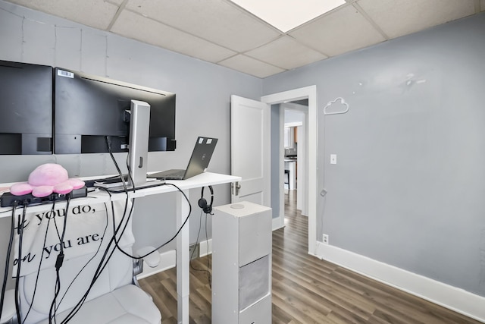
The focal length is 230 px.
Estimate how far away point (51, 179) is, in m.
0.836
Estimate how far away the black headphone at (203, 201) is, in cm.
164.2
